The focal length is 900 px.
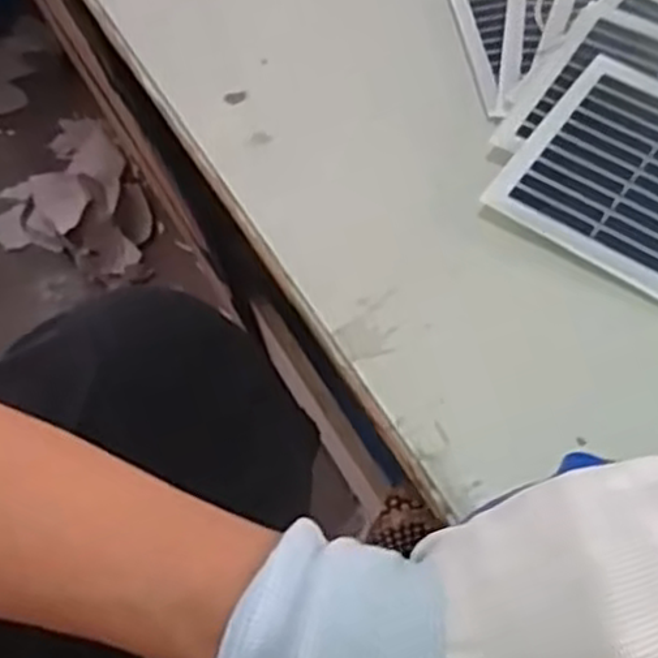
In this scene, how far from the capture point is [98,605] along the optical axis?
0.261 meters

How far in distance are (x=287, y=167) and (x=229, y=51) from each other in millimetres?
122

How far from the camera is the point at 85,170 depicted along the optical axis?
1.558 meters

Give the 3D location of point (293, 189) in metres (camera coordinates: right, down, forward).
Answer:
(-0.032, -0.138, 0.914)

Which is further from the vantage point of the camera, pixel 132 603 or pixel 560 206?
pixel 560 206

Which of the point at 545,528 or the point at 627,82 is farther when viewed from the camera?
the point at 627,82

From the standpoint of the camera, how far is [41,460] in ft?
0.950

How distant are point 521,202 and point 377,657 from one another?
7.94 inches

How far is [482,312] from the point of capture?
0.351 meters

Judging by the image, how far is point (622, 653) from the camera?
215 mm

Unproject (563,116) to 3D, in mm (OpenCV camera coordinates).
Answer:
(102, -91, 385)

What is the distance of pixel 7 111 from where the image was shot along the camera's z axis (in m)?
1.721

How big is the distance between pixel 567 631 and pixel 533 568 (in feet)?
0.061

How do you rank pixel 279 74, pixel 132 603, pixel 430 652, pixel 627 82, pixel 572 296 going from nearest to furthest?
1. pixel 430 652
2. pixel 132 603
3. pixel 572 296
4. pixel 627 82
5. pixel 279 74

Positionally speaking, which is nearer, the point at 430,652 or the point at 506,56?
the point at 430,652

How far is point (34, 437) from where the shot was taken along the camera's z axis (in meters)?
0.298

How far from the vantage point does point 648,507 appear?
0.766 ft

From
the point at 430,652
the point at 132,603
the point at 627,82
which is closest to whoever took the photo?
the point at 430,652

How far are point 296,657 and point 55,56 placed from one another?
163.2 cm

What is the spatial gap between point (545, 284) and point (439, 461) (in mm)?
89

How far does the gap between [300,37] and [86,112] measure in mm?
872

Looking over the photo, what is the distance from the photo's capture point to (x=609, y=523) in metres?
0.233

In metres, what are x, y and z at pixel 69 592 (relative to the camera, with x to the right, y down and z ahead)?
(-0.073, 0.076, 0.264)
